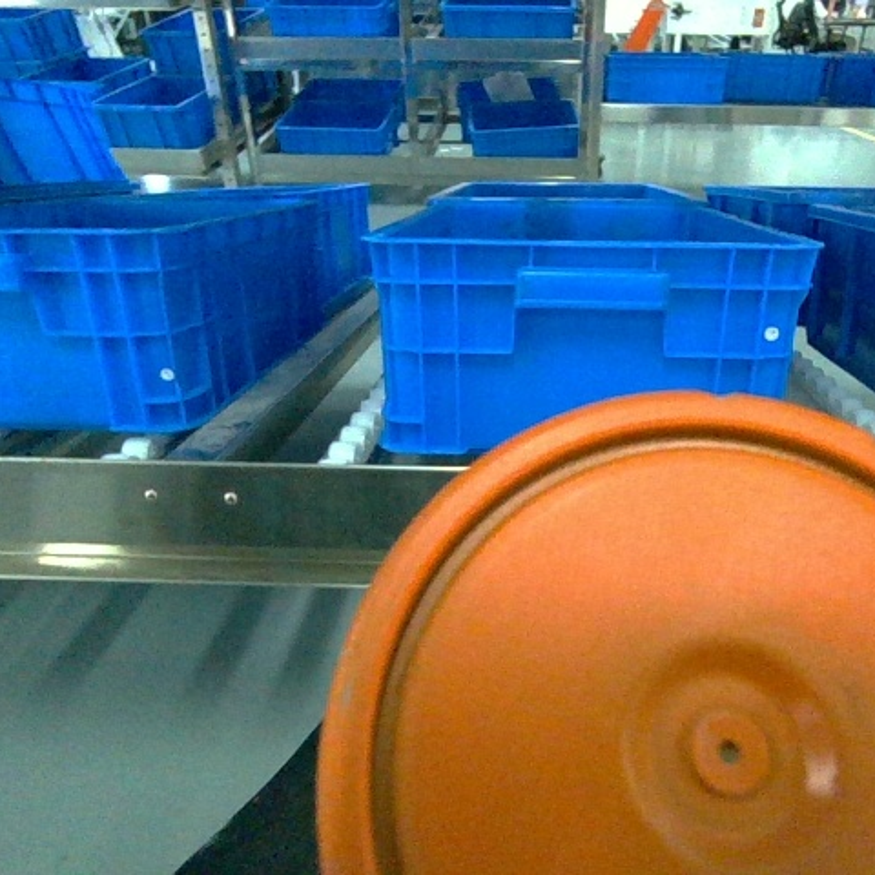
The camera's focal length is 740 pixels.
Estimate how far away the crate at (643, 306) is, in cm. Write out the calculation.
True size ≈ 29.5 cm
Opposite edges: (382, 325), (800, 295)
Size in the image = √((800 - 382)² + (325 - 295)²) = 419 px
Distance from the camera = focal length · true size / size in the image = 740 · 29.5 / 419 = 52.1 cm
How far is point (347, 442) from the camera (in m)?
0.598
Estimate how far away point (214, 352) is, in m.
0.624
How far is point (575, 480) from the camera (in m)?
0.099
